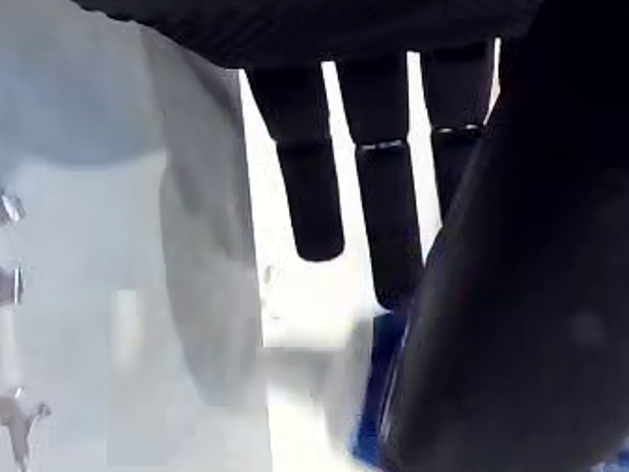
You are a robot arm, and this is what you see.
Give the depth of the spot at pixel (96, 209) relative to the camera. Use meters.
0.106 meters

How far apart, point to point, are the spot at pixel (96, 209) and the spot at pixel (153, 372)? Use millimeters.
33 millimeters

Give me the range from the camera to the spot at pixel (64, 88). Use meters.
0.099 meters

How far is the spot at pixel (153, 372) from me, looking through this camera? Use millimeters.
118 millimeters

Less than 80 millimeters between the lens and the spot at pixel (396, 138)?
nope

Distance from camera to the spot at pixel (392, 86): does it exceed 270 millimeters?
nope

